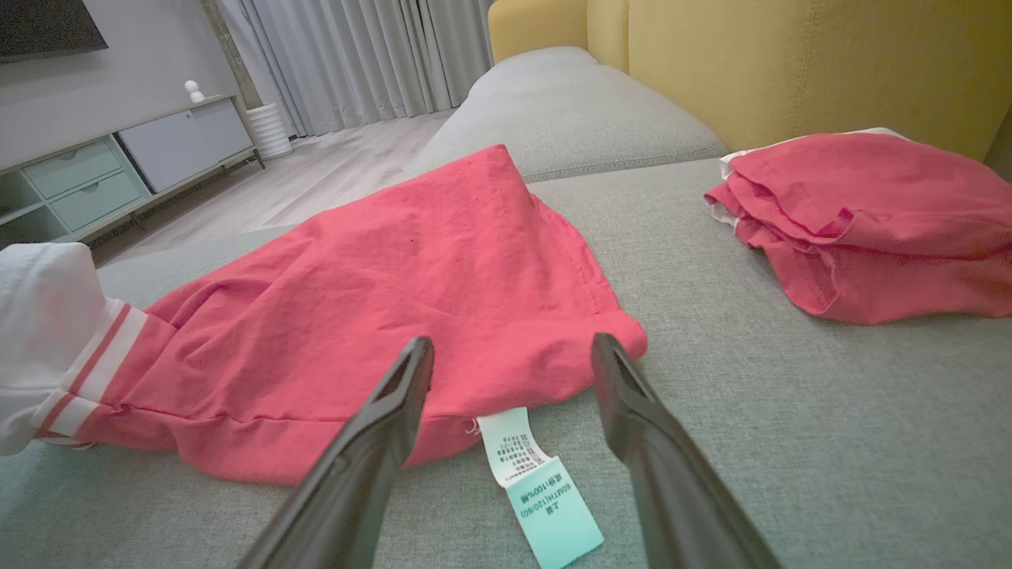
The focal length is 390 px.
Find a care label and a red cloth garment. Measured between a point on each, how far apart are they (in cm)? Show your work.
Care label: at (560, 528), depth ≈ 14.2 cm
Red cloth garment: at (873, 212), depth ≈ 18.3 cm
Difference in the image plane ≈ 20.4 cm
Depth difference = 18.3 − 14.2 = 4.1 cm
Straight-line distance = √(difference in the image plane² + depth difference²) = √(20.4² + 4.1²) = 20.8 cm
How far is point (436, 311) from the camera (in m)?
0.208
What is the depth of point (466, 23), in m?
3.063
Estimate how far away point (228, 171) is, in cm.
283.4
